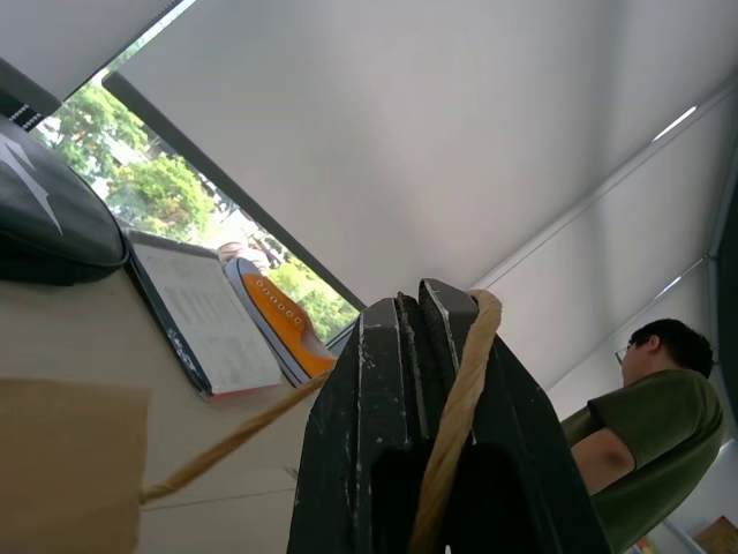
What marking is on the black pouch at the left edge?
A white leaping-cat logo
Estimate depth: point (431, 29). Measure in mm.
Estimated at 853 millimeters.
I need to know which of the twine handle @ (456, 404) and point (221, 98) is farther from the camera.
Point (221, 98), by depth.
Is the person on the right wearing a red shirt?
No, the person's shirt is dark green.
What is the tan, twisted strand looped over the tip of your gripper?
A twine handle
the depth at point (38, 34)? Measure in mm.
Estimated at 540 millimeters.
